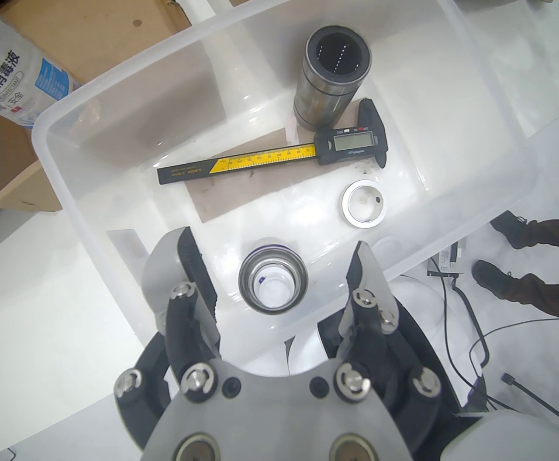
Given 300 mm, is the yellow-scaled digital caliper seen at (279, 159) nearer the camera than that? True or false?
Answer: True.
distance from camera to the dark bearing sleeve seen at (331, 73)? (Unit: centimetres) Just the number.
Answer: 14.9
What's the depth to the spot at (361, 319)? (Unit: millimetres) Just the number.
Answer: 82
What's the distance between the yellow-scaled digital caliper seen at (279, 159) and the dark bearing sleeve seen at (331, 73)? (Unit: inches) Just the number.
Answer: 3.2
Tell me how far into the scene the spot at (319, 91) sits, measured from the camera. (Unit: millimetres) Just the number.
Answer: 159
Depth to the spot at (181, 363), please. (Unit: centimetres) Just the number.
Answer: 6.8
